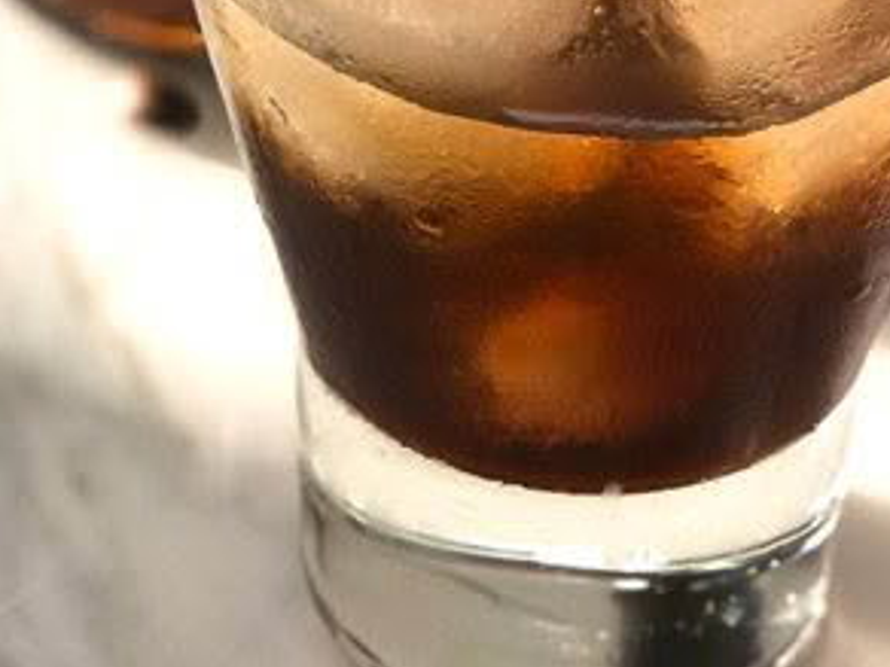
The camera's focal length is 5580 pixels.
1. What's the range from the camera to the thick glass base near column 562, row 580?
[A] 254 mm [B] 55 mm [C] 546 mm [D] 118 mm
[C]
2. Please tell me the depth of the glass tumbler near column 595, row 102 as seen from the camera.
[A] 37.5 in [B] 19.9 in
[B]
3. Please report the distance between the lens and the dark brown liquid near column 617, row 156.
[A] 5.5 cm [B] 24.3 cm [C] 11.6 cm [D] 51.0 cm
[D]
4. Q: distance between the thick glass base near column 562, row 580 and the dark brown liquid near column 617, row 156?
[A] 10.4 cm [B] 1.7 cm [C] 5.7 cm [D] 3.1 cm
[C]
